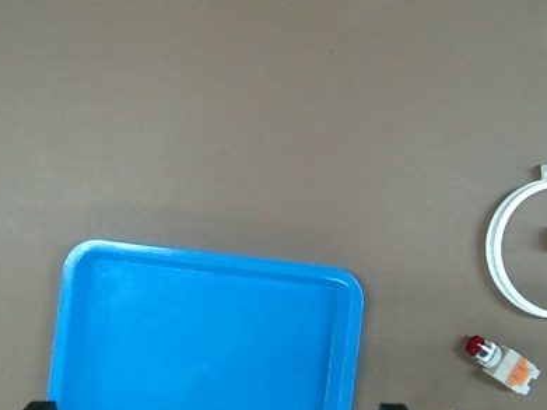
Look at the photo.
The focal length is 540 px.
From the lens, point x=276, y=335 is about 61.8 cm away.
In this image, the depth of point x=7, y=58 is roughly 62.2 cm.
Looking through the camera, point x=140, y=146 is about 62.5 cm away.
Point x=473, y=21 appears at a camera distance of 66.4 cm.
